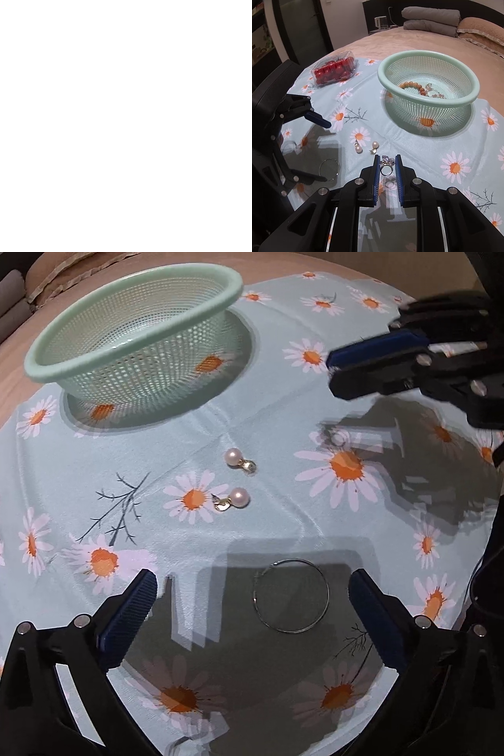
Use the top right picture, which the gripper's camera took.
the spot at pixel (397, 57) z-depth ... 25 centimetres.
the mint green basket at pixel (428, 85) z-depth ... 27 centimetres.
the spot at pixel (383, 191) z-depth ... 15 centimetres.
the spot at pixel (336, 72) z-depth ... 35 centimetres.
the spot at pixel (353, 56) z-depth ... 39 centimetres.
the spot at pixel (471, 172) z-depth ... 14 centimetres.
